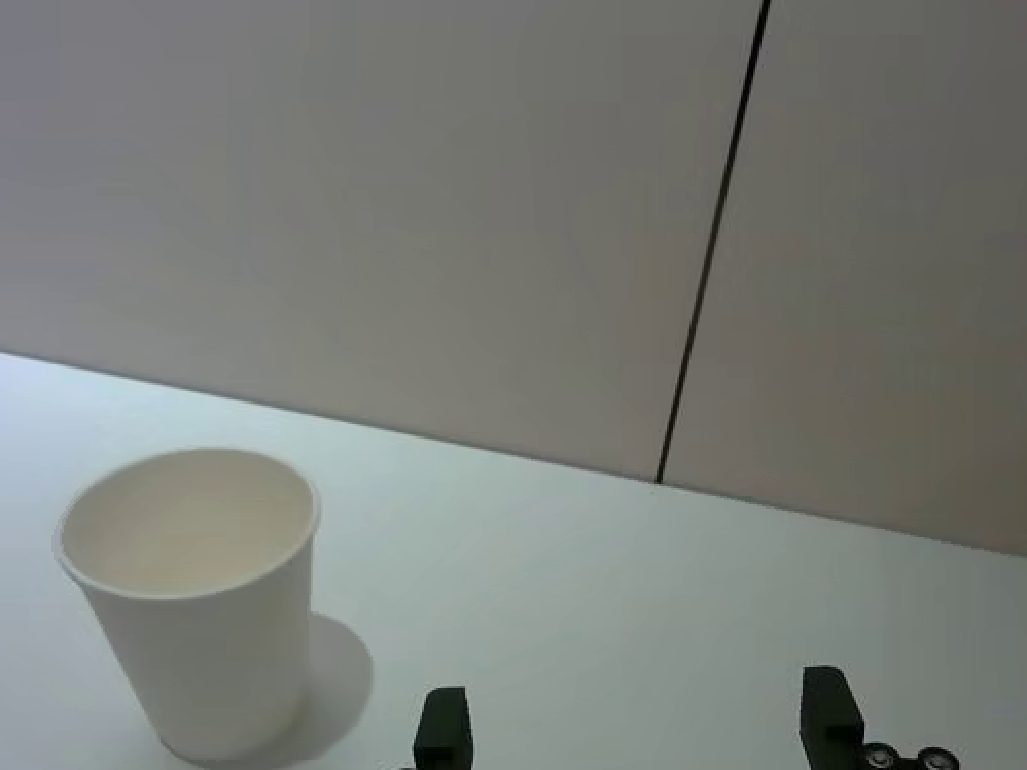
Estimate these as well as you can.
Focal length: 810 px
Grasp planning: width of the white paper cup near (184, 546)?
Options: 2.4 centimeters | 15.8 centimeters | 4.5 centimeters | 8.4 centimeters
8.4 centimeters
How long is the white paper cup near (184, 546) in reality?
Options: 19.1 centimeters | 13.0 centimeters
13.0 centimeters
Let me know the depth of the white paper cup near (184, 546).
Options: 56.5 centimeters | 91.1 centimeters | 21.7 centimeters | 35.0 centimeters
35.0 centimeters
